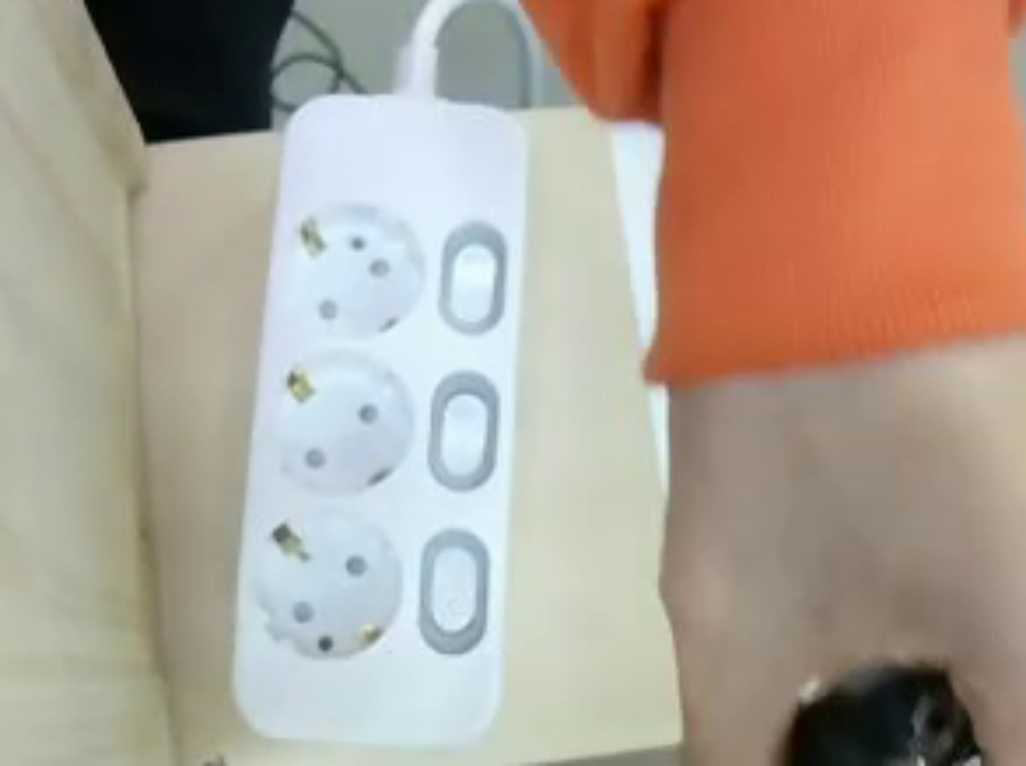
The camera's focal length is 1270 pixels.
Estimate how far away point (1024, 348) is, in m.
0.182
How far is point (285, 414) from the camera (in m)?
0.325
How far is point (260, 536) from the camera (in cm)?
31.8
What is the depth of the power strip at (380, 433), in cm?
34.3
